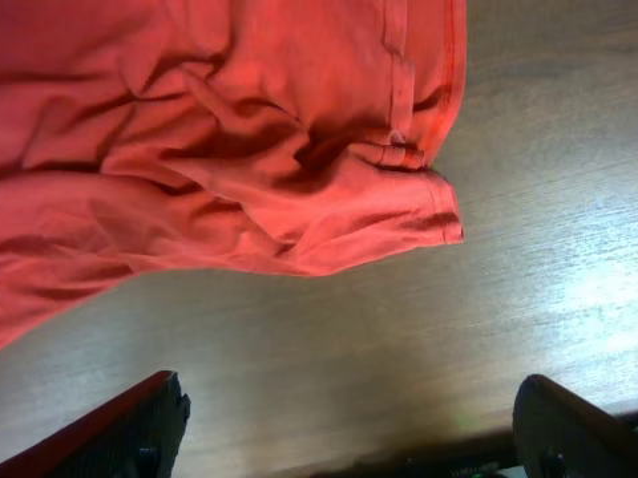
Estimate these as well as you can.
sensor-to-spot at (x=182, y=182) distance: 33.2 cm.
the spot at (x=233, y=449) z distance from camera: 43.9 cm.
farther-by the spot at (x=267, y=445) vs the spot at (x=456, y=165): 11.6 cm.
the spot at (x=322, y=319) depth (from camera): 37.4 cm.
